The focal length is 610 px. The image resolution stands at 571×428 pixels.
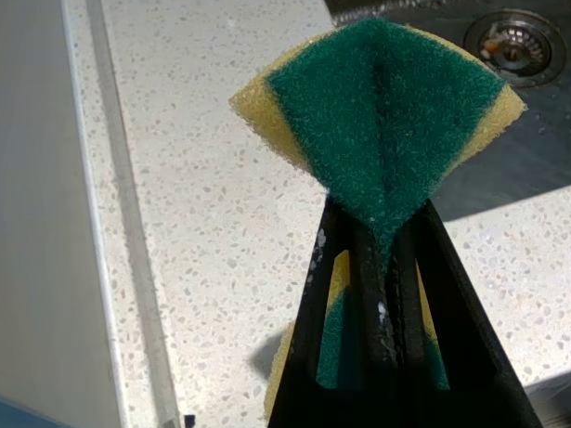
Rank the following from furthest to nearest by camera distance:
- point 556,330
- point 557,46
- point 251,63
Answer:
point 557,46 > point 251,63 > point 556,330

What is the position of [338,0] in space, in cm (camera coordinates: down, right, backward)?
(-22.6, 5.7, -64.5)

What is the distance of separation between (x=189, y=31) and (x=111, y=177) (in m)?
0.148

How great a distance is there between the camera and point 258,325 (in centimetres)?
32.0

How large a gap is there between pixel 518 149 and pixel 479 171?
4.4 centimetres

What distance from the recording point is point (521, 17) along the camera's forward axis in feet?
2.066

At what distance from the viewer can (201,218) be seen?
353 mm

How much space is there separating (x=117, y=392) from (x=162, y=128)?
0.586 ft

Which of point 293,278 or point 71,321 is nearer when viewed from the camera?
point 71,321

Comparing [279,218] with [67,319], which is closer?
[67,319]

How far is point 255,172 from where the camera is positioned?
0.366m

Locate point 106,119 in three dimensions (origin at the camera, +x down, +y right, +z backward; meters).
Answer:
(-0.053, -0.100, -0.348)

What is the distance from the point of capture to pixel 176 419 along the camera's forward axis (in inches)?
11.56

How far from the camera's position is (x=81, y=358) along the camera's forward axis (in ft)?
0.784

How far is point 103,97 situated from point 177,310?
0.425 ft

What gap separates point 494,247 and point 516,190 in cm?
23.3

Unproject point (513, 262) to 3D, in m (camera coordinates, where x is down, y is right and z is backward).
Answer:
(0.026, 0.125, -0.324)

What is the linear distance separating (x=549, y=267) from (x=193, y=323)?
194mm

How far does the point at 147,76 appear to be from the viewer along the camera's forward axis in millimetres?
407

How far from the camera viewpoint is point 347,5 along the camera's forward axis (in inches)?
25.50

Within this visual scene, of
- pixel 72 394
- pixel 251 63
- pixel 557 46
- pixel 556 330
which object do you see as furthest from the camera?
pixel 557 46

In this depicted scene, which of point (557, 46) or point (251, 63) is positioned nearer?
point (251, 63)

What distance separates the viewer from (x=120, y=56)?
41.8cm
